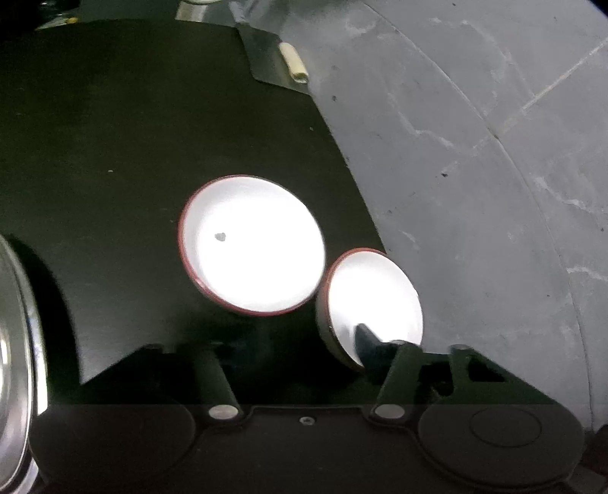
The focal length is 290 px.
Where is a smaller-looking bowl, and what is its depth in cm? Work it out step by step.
Pixel: (252, 247)
Edge pixels: (179, 224), (324, 267)
Apparent size = sqrt((324 - 179)^2 + (267 - 224)^2) = 151 px
Actual size: about 8.8 cm
Distance = focal length * actual size / apparent size = 290 * 8.8 / 151 = 16.9 cm
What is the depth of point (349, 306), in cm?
18.6
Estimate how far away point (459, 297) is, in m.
0.210
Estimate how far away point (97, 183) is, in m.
0.156
